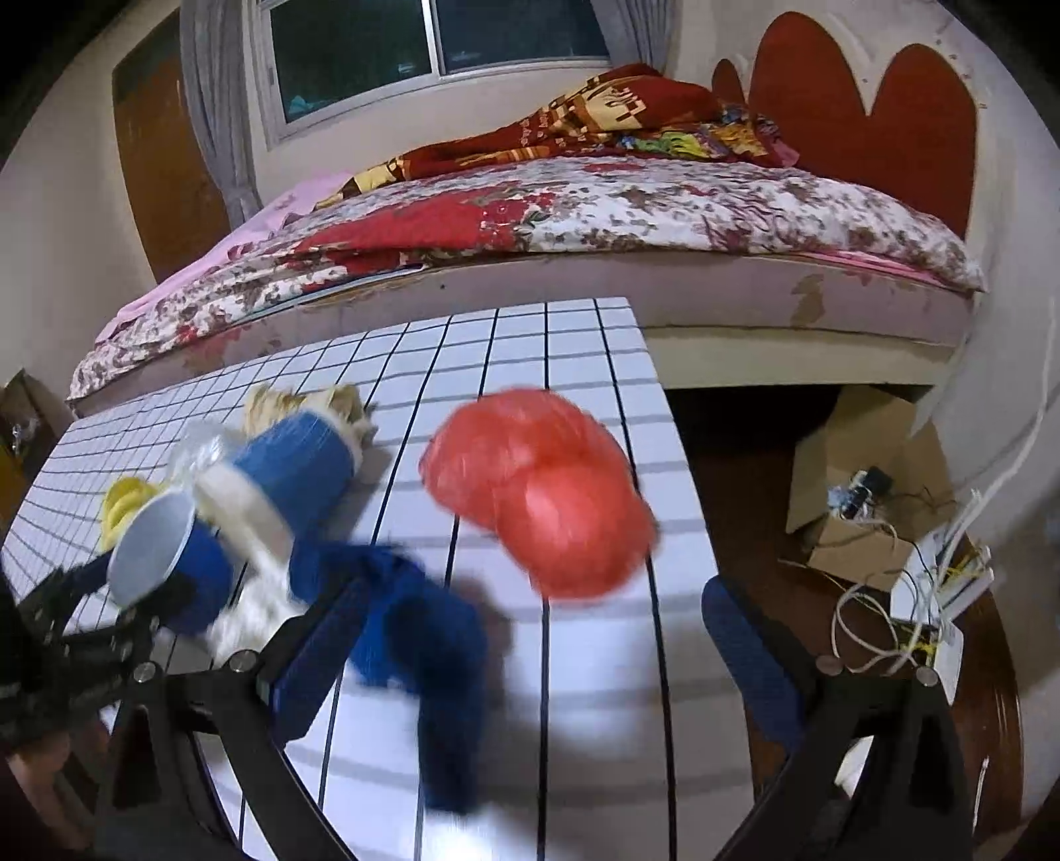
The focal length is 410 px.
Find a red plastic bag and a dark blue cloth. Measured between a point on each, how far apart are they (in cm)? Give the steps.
Red plastic bag: at (544, 489), depth ≈ 15.3 cm
Dark blue cloth: at (424, 636), depth ≈ 12.1 cm
Offset in the image plane ≈ 6.1 cm
Depth offset = 15.3 − 12.1 = 3.2 cm
Straight-line distance = √(offset in the image plane² + depth offset²) = √(6.1² + 3.2²) = 6.9 cm
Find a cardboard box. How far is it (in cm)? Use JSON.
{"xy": [855, 476], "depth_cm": 63.8}
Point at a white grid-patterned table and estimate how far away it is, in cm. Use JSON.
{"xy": [583, 729], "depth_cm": 12.5}
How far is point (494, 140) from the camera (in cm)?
105.5
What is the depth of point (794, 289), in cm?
40.0
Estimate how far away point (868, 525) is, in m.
0.49
